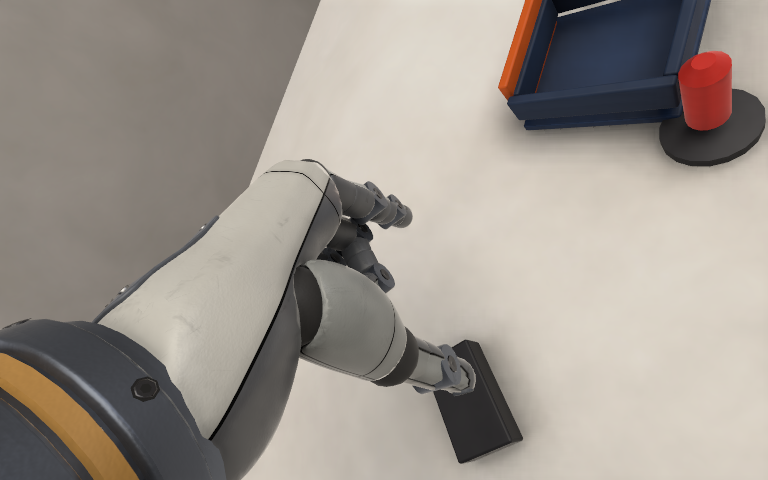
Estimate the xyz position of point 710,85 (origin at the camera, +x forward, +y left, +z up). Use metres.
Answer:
(0.197, -0.172, 0.081)

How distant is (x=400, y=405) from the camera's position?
33.5cm

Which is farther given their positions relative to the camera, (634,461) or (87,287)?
(87,287)

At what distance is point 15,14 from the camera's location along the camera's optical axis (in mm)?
1189

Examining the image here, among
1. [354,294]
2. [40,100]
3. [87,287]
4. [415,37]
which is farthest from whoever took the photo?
[87,287]

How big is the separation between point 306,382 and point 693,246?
1.229ft

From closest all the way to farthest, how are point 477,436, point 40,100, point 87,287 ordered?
point 477,436 < point 40,100 < point 87,287

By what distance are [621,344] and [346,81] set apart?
1.629 feet

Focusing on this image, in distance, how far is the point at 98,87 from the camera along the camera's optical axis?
1.36 metres

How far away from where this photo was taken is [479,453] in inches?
10.15

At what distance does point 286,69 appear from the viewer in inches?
72.55

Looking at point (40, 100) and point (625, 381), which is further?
point (40, 100)

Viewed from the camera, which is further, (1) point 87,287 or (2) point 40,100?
(1) point 87,287

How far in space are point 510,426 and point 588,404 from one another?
0.173 feet

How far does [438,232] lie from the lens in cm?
36.7

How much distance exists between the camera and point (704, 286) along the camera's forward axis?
0.22m

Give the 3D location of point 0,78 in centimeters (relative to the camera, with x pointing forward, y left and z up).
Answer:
(118.7, 121.6, 51.2)

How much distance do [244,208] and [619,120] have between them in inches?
11.11

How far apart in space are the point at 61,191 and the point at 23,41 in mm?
485

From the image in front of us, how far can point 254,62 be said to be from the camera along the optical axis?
1730 mm

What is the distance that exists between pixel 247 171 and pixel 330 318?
1.83 meters

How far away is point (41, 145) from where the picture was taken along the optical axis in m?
1.27

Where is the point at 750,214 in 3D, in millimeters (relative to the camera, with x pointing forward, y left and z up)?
(220, -215, 15)
